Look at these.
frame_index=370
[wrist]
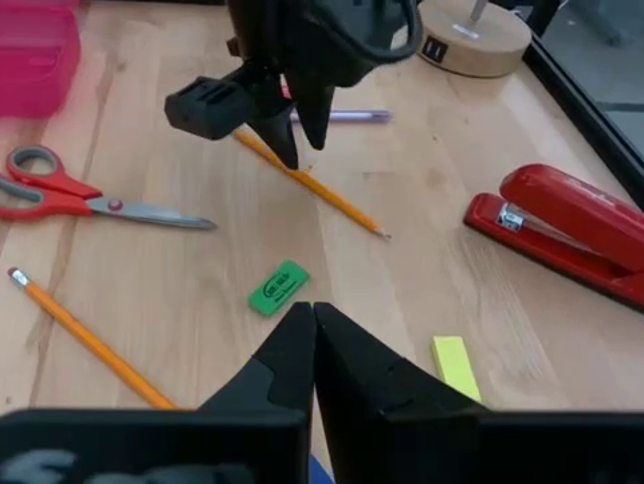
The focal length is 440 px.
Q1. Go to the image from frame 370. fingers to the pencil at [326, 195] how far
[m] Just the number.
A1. 0.262

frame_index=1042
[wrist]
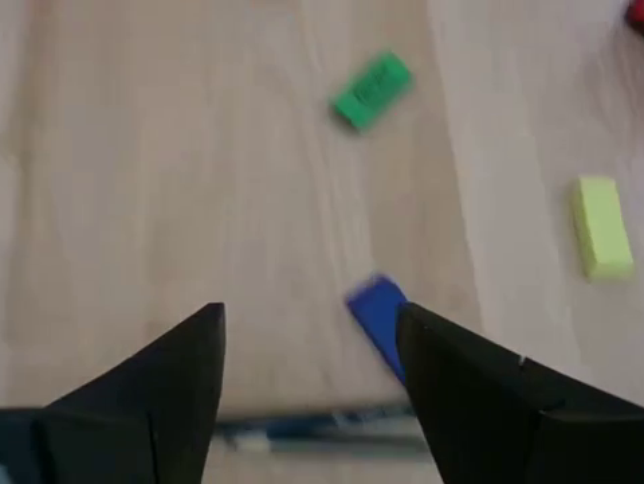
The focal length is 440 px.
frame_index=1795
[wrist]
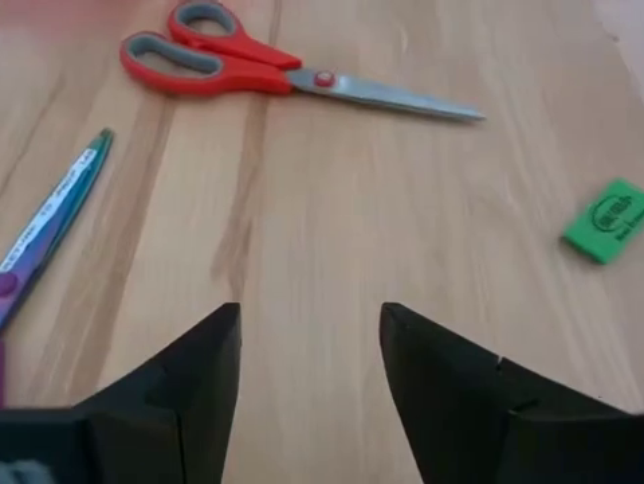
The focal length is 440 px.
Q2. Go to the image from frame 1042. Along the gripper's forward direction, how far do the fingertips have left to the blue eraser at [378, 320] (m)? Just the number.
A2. 0.057

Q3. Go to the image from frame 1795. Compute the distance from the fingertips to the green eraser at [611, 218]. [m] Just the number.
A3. 0.146

